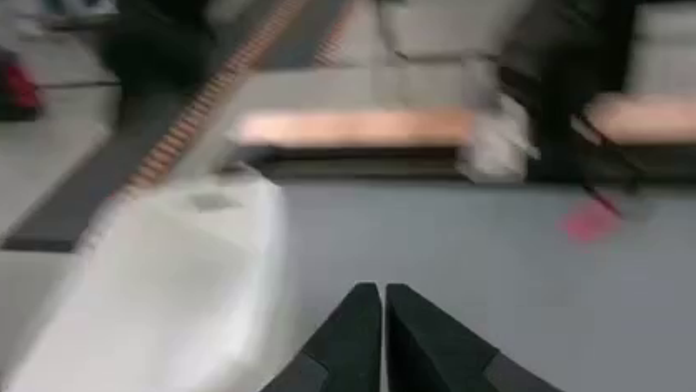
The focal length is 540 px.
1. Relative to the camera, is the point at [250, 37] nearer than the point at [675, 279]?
No
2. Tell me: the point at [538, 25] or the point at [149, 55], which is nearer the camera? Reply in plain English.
The point at [149, 55] sits closer.
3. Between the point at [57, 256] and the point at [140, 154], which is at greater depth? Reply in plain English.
The point at [140, 154].
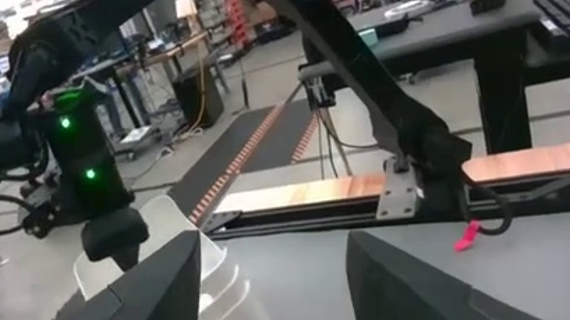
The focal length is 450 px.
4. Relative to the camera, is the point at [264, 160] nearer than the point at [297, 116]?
Yes
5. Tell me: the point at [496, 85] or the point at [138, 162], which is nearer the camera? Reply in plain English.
The point at [496, 85] sits closer.
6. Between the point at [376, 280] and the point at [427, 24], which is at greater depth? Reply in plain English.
The point at [427, 24].
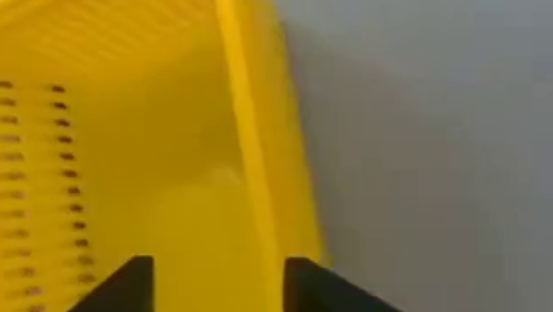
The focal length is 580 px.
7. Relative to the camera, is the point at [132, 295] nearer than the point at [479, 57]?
Yes
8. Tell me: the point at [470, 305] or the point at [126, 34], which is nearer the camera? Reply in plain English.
The point at [470, 305] sits closer.
